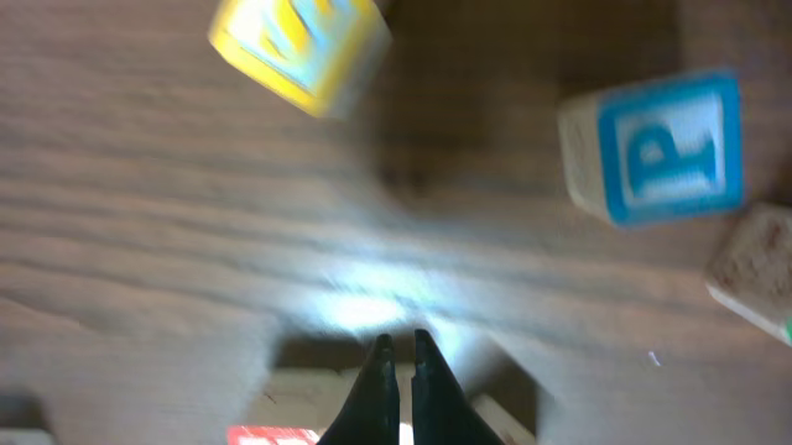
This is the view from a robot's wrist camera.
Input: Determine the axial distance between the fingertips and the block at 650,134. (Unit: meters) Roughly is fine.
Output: around 0.02m
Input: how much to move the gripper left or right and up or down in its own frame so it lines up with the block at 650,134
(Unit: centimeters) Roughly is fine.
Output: 6cm to the right, 5cm up
